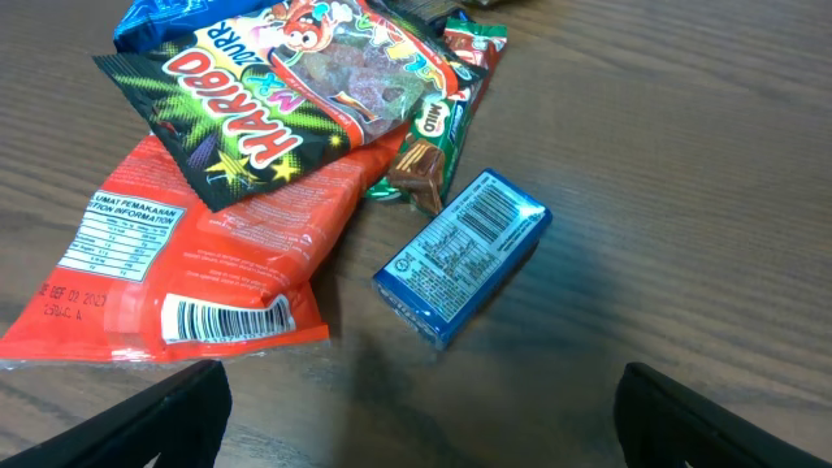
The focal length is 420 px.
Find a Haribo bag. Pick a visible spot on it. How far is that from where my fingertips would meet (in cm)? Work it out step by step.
Where the fingertips would meet: pixel (414, 383), depth ≈ 9.5 cm
Haribo bag: pixel (278, 89), depth ≈ 20.2 cm
Ahead = object depth − fingertip depth = 20.2 − 9.5 = 10.7 cm
Right of the fingertips ≈ -6.6 cm
Down from the fingertips ≈ -10.3 cm
Straight-line distance = √(ahead² + right² + down²) = √(10.7² + (-6.6)² + (-10.3)²) = 16.3 cm
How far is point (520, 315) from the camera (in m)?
0.187
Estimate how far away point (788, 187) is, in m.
0.224
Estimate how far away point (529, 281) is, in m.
0.195
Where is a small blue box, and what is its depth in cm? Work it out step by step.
Pixel: (443, 273)
Edge pixels: (404, 317), (517, 188)
Apparent size = √((517 − 404)² + (317 − 188)²) = 171 px
Physical size ≈ 7.6 cm
Depth = focal length × physical size ÷ apparent size = 420 × 7.6 ÷ 171 = 18.7 cm
